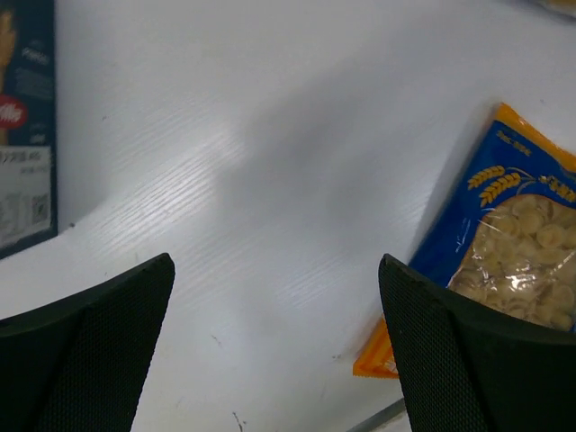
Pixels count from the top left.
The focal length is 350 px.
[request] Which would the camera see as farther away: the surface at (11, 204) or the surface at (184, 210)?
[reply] The surface at (184, 210).
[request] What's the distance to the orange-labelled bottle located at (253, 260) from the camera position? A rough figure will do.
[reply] I don't see the orange-labelled bottle anywhere in the frame.
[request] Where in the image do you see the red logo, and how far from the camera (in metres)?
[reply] (11, 112), 0.23 metres
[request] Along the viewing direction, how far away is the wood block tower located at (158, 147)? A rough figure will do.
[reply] I'd need a view that shows the wood block tower, and this one doesn't.
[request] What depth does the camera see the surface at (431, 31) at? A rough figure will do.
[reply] 0.30 metres.
